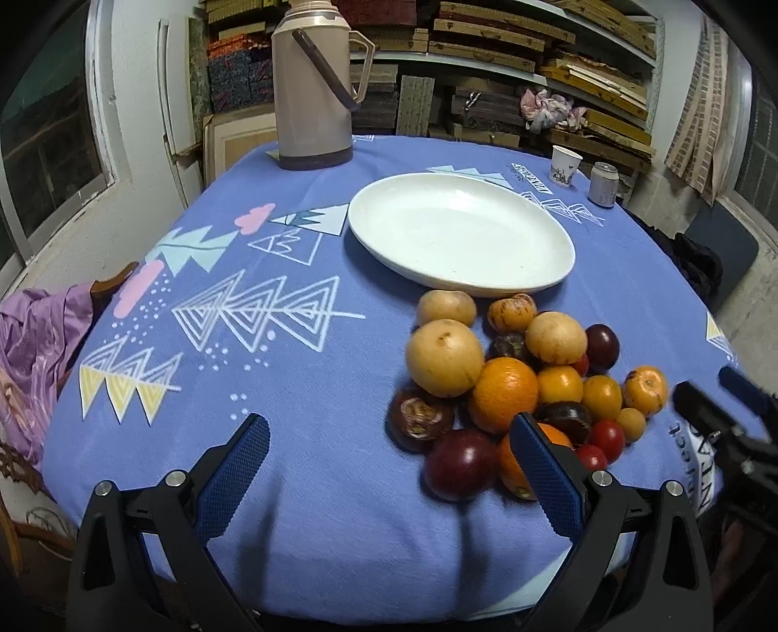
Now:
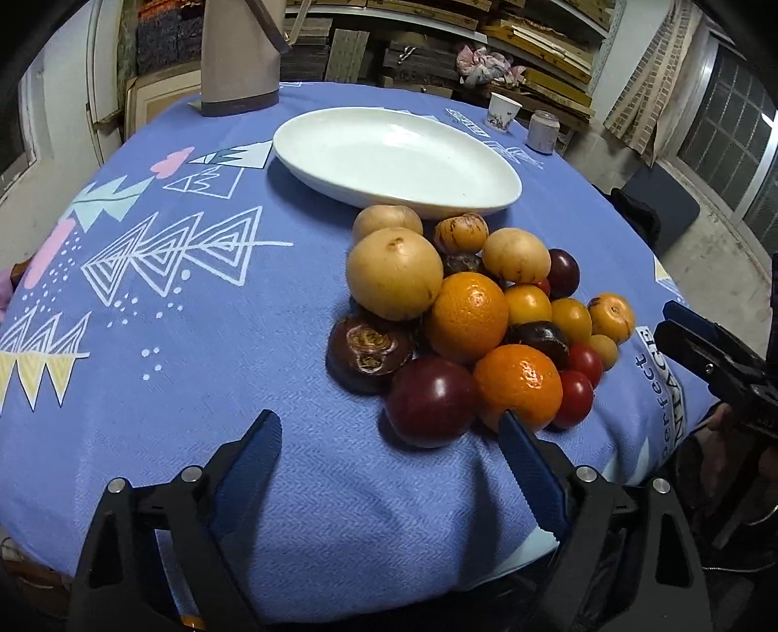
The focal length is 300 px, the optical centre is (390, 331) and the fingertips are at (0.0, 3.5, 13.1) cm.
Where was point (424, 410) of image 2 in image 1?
[454, 470]
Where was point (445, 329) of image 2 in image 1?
[480, 407]
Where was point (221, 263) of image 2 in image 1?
[303, 329]
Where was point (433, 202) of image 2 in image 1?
[487, 285]
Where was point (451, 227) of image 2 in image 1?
[502, 309]
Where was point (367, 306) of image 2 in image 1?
[420, 384]
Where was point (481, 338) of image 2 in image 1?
[508, 416]
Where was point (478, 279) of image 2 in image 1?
[514, 365]
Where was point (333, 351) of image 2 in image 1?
[390, 416]
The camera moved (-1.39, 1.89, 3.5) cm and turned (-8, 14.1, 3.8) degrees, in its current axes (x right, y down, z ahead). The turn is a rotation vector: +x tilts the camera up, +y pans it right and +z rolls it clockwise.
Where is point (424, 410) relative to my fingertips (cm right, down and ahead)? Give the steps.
Same point in image 1: (454, 470)
Lens distortion: too large to triangulate
Estimated depth ≈ 11.1 cm
Right of the camera = (x - centre x) × depth / focal length = (424 - 390) × 11.1 / 300 = 1.3 cm
Down from the camera = (y - centre y) × depth / focal length = (410 - 331) × 11.1 / 300 = 2.9 cm
From the fingertips = (right, down, depth) - fingertips = (1.3, 2.9, 11.1) - (0.0, 3.5, 13.1) = (1.3, -0.6, -2.0) cm
If I closed now, would that point be between the fingertips? yes
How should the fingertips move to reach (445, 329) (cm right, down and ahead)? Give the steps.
Same point in image 1: (480, 407)
Lens distortion: too large to triangulate
Estimated depth ≈ 13.9 cm
Right of the camera = (x - centre x) × depth / focal length = (445 - 390) × 13.9 / 300 = 2.5 cm
Down from the camera = (y - centre y) × depth / focal length = (329 - 331) × 13.9 / 300 = -0.1 cm
From the fingertips = (right, down, depth) - fingertips = (2.5, -0.1, 13.9) - (0.0, 3.5, 13.1) = (2.5, -3.6, 0.8) cm
If I closed now, would that point be between the fingertips? no
